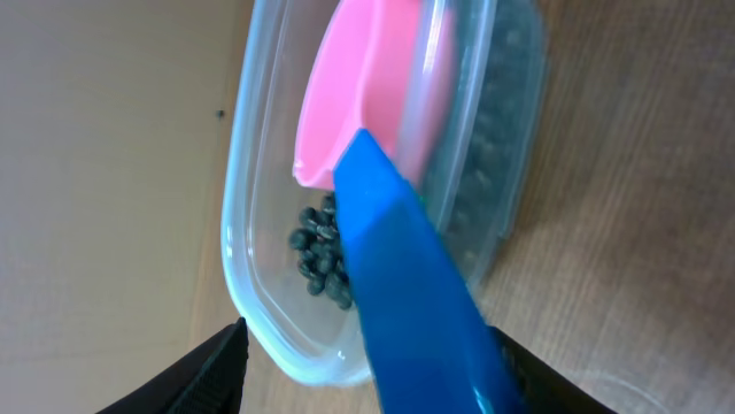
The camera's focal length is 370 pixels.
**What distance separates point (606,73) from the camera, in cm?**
12.0 centimeters

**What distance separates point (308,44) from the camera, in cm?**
16.8 centimeters

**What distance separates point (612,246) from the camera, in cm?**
11.5 centimeters

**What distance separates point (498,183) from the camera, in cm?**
12.6 centimeters

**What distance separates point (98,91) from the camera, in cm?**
37.0 centimeters

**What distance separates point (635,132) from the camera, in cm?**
11.2 centimeters

